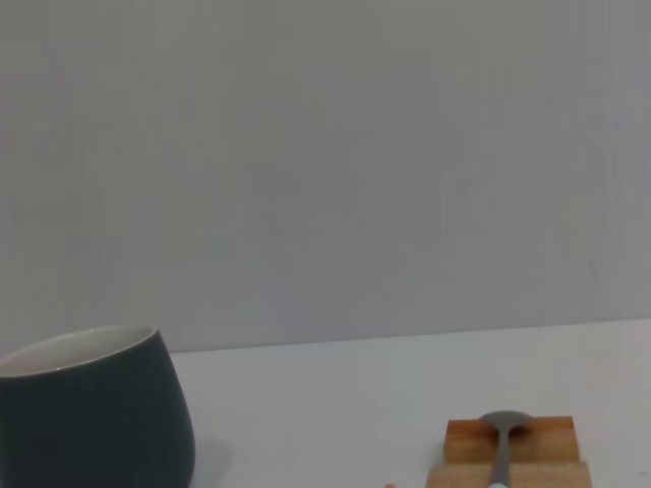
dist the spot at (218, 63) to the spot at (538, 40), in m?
Approximately 0.26 meters.

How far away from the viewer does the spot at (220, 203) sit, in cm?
Approximately 55 centimeters.

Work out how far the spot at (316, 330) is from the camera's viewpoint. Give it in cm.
Approximately 57 centimeters.

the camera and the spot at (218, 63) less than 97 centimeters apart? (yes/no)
Yes.

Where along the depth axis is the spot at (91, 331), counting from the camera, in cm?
Approximately 34 centimeters.

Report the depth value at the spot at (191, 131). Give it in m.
Approximately 0.53 meters.

